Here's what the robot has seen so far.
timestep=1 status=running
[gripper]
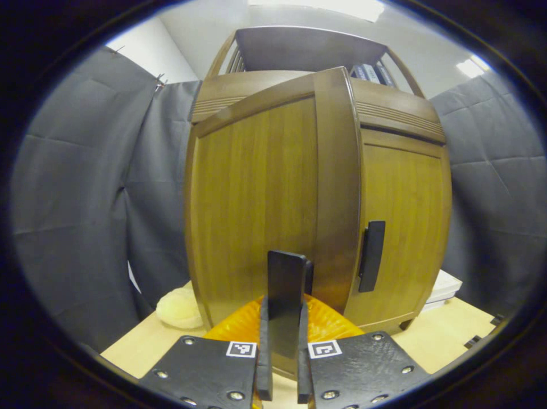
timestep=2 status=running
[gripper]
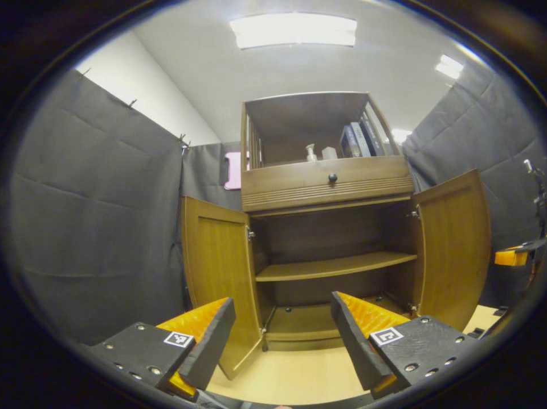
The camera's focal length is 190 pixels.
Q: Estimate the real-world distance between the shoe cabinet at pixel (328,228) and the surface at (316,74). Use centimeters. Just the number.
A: 239
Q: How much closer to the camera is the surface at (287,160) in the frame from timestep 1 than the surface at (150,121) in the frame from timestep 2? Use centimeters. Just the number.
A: 85
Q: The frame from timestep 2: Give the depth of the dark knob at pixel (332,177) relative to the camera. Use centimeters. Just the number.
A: 54
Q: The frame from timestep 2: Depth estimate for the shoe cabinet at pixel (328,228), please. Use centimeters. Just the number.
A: 84
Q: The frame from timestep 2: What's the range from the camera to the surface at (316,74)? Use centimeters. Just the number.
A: 183
